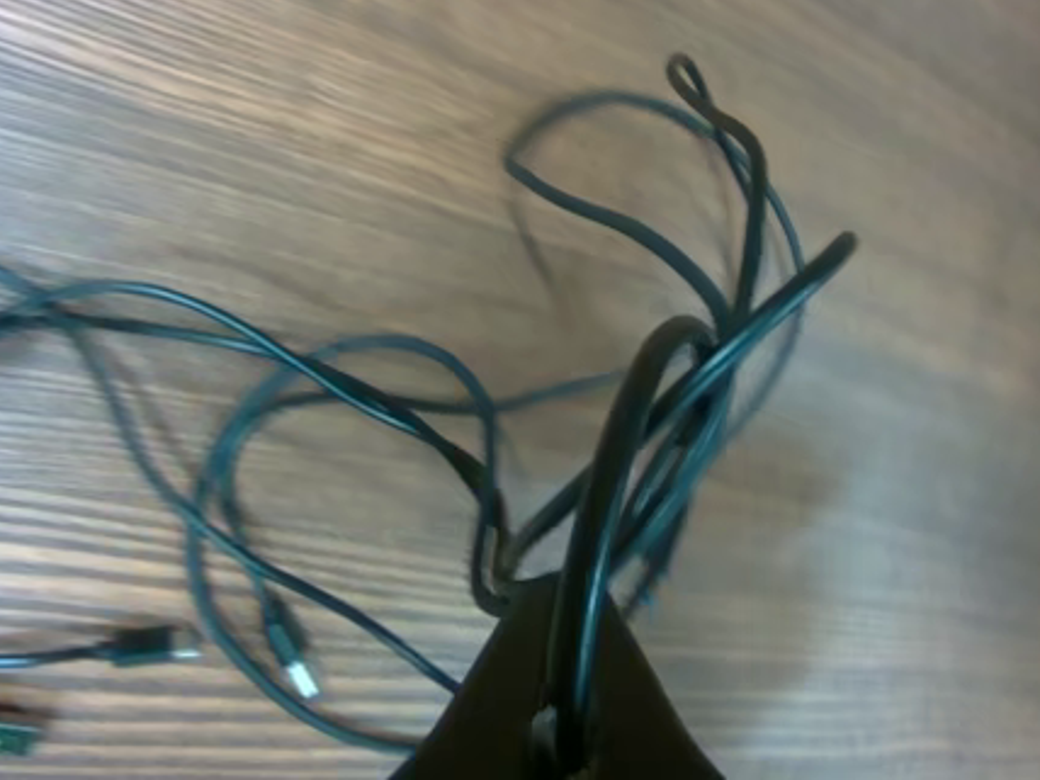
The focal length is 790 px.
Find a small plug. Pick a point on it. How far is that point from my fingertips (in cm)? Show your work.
Where the fingertips would meet: pixel (564, 623), depth ≈ 9.5 cm
Small plug: pixel (283, 625), depth ≈ 25.7 cm
Forward = object depth - fingertip depth = 25.7 - 9.5 = 16.2 cm
Right of the fingertips ≈ -9.4 cm
Down from the fingertips ≈ 5.8 cm
Distance = √(forward² + right² + down²) = √(16.2² + (-9.4)² + 5.8²) = 19.6 cm
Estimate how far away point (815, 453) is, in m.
0.372
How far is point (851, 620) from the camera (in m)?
0.384
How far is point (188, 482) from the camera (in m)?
0.243
